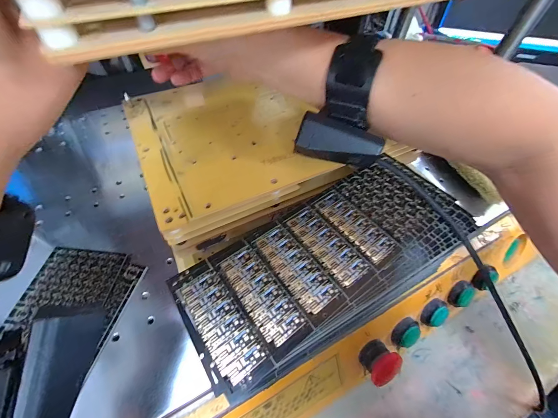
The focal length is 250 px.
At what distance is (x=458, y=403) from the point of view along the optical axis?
0.890 feet

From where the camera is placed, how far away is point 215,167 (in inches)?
9.15

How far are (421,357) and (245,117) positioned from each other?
34.5 centimetres

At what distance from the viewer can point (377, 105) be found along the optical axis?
0.197 m

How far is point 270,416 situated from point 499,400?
0.834 feet

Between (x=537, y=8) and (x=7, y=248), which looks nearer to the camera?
(x=7, y=248)

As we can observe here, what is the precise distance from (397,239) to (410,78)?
116mm

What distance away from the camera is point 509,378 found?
0.933 ft

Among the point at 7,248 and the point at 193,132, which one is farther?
the point at 193,132

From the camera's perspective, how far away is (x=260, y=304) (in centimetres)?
16.3

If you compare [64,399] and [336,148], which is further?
[336,148]

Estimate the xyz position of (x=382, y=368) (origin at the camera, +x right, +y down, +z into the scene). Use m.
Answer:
(0.097, 0.150, 0.238)

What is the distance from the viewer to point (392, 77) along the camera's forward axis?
0.183m

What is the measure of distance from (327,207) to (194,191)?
0.113m

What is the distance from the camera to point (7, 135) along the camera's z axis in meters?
0.104

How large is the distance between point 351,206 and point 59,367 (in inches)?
7.97

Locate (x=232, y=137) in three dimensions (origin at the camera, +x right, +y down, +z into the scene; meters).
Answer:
(-0.048, -0.073, 0.258)

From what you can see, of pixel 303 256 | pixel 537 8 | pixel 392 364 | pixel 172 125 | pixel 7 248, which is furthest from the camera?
pixel 537 8

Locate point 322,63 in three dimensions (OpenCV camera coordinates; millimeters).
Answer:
(34, -115, 201)

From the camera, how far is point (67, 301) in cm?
23.7

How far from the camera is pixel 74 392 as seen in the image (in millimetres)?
121

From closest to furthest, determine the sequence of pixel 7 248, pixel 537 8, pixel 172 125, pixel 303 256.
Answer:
pixel 7 248 < pixel 303 256 < pixel 172 125 < pixel 537 8

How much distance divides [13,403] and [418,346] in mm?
357
